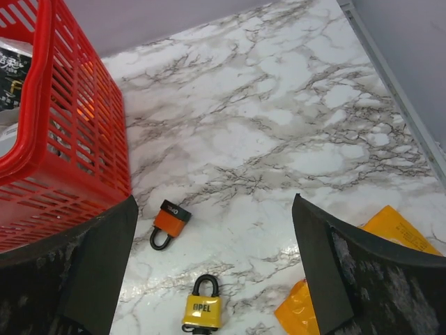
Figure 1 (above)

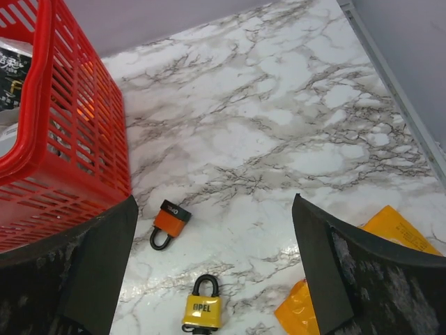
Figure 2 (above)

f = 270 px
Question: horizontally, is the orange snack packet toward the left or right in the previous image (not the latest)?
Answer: right

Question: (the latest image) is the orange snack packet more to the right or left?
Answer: right

